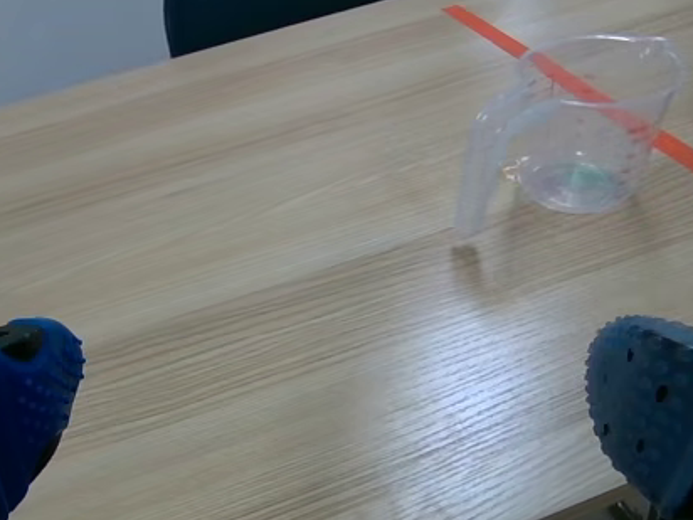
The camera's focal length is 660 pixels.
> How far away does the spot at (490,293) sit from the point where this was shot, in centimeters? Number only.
40.0
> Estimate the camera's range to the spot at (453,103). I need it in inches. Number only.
22.7
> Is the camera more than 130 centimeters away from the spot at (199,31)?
No
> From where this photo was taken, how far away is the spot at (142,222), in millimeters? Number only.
482
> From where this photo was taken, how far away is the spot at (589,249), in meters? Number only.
0.424
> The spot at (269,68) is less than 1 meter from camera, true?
Yes
